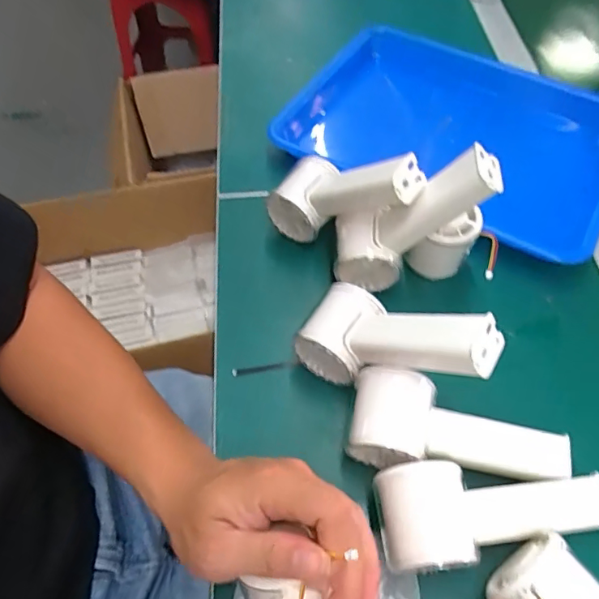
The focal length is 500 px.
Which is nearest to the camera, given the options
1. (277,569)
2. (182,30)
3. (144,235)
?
(277,569)

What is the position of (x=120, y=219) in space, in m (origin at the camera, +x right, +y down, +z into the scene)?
(-0.366, -0.163, 1.032)

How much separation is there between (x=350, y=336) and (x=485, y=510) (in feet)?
0.466

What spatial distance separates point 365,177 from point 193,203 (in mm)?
642

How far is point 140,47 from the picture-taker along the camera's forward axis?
1.907 m

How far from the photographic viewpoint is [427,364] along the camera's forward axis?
31.4 cm

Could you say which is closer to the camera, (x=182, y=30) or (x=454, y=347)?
(x=454, y=347)

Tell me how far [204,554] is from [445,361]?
0.570 ft

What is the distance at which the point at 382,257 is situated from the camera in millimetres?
399

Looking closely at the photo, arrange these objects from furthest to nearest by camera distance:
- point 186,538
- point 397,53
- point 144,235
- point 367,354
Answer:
point 144,235
point 397,53
point 367,354
point 186,538

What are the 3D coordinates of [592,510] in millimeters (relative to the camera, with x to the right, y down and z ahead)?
(191, 137, 314)

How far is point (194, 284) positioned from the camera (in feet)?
3.478

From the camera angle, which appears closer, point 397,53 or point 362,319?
point 362,319

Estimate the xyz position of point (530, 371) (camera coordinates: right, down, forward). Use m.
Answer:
(0.195, 0.061, 0.412)

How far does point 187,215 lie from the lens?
99.0 centimetres

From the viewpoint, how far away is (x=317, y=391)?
1.306ft

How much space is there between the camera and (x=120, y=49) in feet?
5.566

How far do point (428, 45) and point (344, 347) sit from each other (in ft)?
1.366

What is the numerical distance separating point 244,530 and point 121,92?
1.139 meters

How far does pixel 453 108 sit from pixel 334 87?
0.604 ft

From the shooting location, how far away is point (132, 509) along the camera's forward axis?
0.460m

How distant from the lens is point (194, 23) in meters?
1.440

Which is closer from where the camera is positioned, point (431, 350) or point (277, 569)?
point (277, 569)
